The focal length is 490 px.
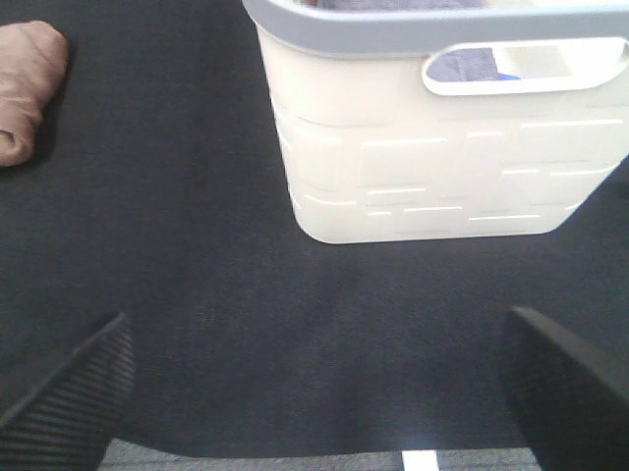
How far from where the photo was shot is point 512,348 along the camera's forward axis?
10.3cm

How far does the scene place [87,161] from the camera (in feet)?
1.42

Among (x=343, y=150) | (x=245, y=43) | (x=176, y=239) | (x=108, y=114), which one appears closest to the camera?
(x=343, y=150)

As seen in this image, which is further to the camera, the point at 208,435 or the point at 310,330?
the point at 310,330

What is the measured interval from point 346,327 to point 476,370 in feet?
0.31

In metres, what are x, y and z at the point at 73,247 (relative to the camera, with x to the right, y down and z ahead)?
(-0.188, 0.023, 0.386)

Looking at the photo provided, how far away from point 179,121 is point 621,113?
1.158 ft

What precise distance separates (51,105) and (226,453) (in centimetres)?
35.6

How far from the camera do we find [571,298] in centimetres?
37.6

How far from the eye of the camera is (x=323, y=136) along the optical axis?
0.907 ft

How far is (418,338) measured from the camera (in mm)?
355

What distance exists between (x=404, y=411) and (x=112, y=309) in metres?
0.22

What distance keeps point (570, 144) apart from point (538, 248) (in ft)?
0.41

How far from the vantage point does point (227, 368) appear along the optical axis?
33.9cm

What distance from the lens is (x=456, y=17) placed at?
8.11 inches

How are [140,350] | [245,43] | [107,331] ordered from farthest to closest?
[245,43]
[140,350]
[107,331]

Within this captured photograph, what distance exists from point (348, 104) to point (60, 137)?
0.31 metres

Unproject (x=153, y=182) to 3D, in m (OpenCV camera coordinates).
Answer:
(-0.138, -0.032, 0.423)

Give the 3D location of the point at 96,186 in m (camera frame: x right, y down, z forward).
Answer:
(-0.184, -0.027, 0.418)

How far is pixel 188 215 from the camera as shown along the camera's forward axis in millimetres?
406

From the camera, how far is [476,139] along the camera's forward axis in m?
0.29

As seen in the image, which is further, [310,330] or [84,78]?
[84,78]
